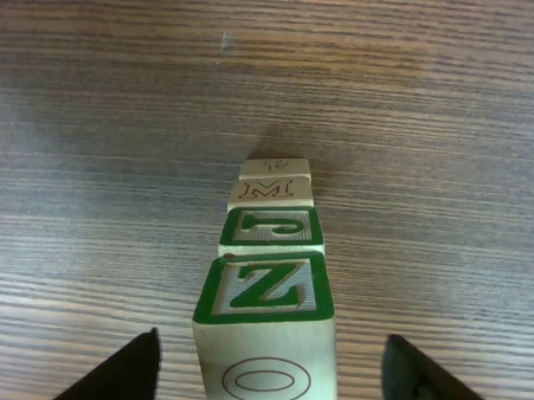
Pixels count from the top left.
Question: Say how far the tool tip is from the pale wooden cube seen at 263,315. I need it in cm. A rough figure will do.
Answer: 2 cm.

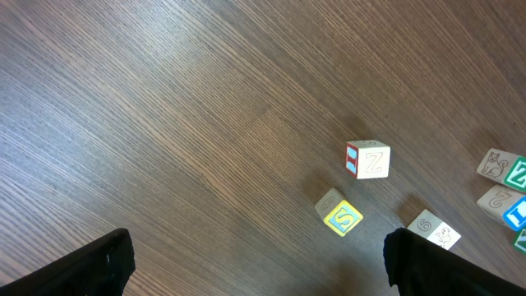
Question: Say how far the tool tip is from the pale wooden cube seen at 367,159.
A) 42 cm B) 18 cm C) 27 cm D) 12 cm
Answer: B)

